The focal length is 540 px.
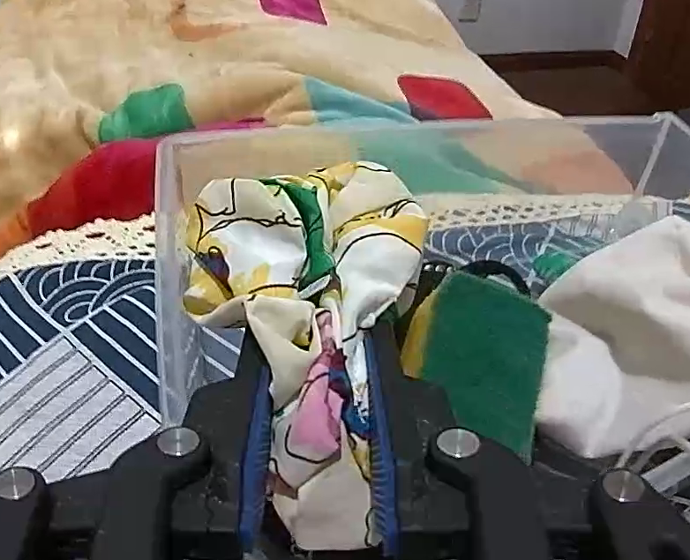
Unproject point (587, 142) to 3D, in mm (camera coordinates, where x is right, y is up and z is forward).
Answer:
(120, 65, 243)

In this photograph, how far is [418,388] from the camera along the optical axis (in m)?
0.098

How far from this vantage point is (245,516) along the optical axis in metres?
0.074

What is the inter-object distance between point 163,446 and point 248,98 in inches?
16.78

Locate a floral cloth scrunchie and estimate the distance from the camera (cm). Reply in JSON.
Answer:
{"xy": [314, 241], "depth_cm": 12.1}

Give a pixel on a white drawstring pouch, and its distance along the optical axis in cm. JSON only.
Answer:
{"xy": [667, 329], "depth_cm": 14.8}

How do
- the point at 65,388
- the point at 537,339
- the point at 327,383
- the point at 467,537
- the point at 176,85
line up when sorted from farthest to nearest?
1. the point at 176,85
2. the point at 65,388
3. the point at 537,339
4. the point at 327,383
5. the point at 467,537

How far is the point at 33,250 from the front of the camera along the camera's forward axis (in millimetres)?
250

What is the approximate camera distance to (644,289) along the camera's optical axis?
6.25 inches

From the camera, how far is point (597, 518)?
6.8cm

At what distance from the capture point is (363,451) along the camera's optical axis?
0.340 ft

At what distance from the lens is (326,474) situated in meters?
0.105

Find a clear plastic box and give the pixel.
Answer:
(412, 140)

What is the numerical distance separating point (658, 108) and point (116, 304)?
2257 millimetres

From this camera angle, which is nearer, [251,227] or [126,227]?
[251,227]

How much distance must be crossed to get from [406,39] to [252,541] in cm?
67.2

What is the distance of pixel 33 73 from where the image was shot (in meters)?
0.484

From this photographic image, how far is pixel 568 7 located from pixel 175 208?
212.6cm

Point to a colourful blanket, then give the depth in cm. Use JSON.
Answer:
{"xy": [192, 56], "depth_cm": 51.0}

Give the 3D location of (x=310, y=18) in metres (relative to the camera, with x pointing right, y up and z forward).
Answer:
(-0.041, 0.315, 0.603)

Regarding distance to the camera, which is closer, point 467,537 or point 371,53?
point 467,537

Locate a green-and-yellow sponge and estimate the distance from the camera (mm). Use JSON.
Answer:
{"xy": [488, 355], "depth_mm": 135}
